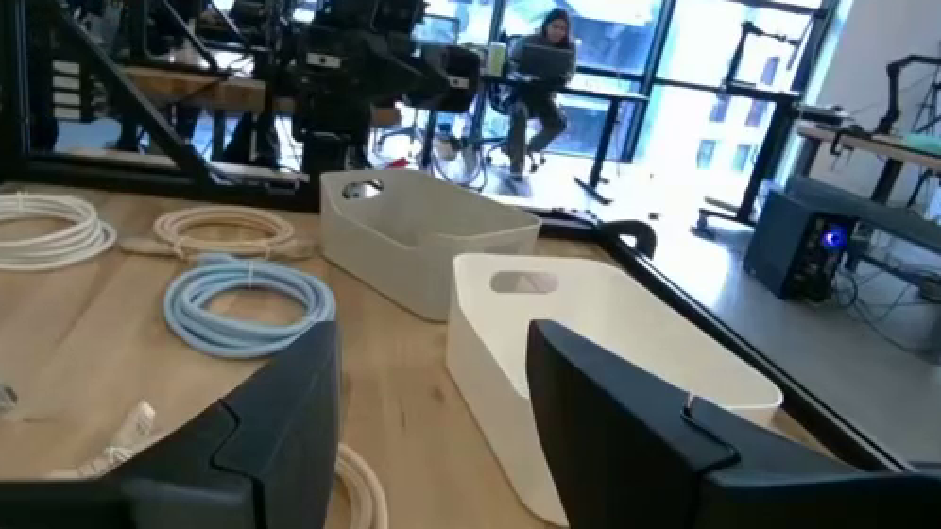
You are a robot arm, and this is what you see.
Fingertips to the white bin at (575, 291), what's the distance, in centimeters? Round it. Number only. 41
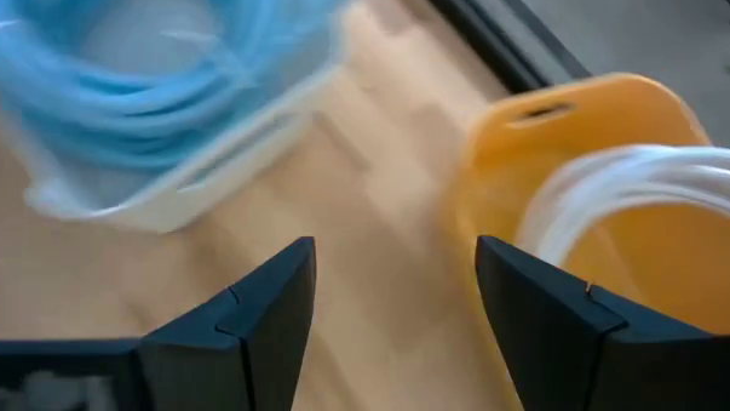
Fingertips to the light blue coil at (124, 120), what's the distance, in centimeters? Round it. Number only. 13
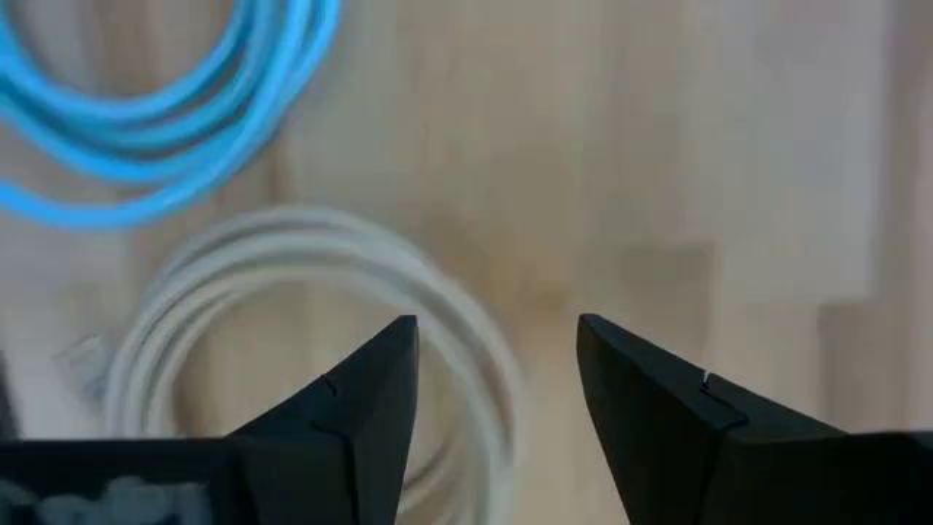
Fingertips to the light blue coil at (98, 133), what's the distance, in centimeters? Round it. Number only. 15
